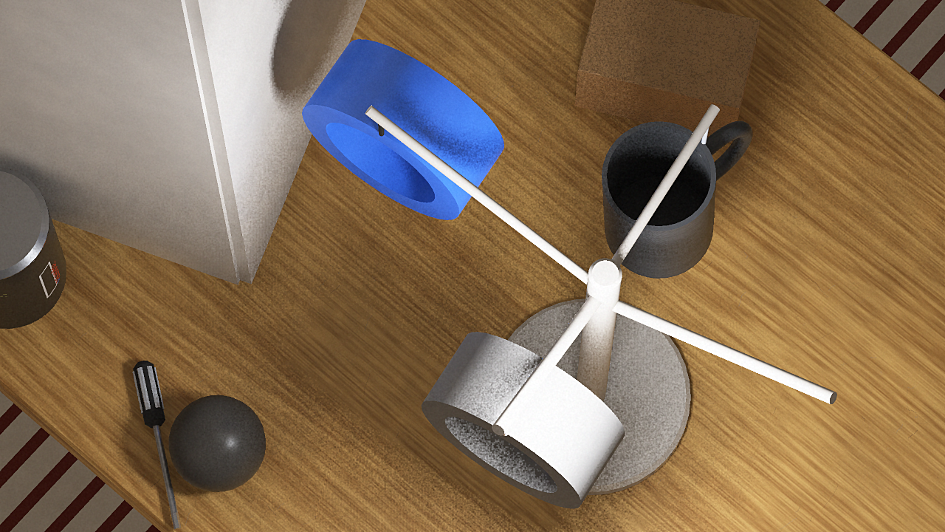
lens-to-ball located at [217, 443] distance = 7.3 ft.
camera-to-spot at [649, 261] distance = 7.1 ft.
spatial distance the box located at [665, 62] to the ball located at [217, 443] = 1.2 ft.
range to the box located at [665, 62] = 7.5 ft.
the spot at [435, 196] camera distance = 6.9 ft.
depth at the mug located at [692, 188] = 7.2 ft.
